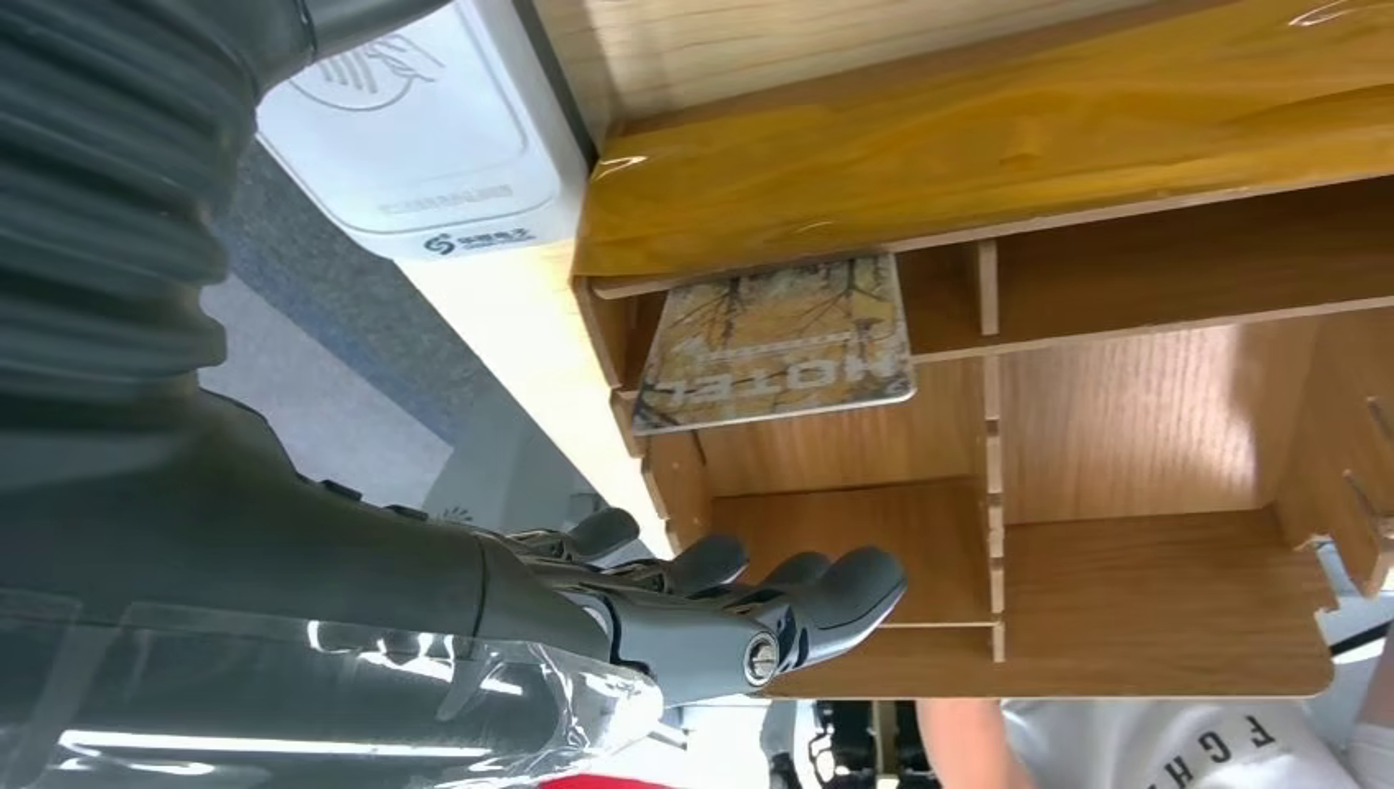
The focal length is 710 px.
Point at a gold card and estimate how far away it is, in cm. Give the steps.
Location: (781, 344)
Edges: (647, 361), (904, 326)
Size in pixels = √((904 − 647)² + (361 − 326)²) = 259 px
Physical size ≈ 5.3 cm
Depth = focal length × physical size / size in pixels = 710 × 5.3 / 259 = 14.5 cm
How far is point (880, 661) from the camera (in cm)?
24.7
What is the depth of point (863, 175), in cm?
16.8
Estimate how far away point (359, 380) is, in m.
1.79
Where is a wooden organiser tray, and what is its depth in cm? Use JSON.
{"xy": [1140, 436], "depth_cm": 23.2}
